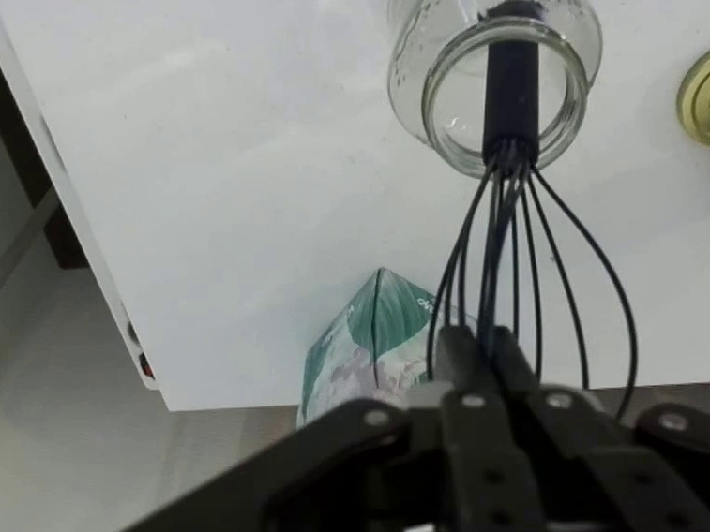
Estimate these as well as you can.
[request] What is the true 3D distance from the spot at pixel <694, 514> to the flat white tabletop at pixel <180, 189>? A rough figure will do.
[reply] It's about 45 cm.
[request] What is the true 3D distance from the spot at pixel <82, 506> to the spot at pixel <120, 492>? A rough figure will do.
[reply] It's about 5 cm.
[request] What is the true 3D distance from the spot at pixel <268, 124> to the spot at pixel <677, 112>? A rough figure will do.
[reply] It's about 26 cm.
